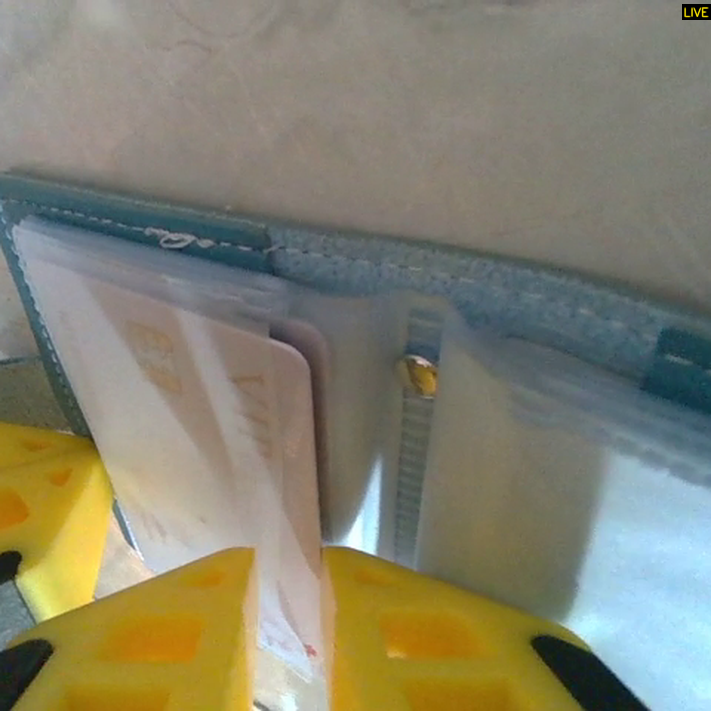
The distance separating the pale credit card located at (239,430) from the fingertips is 3 cm.
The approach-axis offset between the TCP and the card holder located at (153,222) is 1 cm.
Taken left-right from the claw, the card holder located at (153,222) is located 2 cm to the left.
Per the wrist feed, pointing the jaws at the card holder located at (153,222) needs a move up.
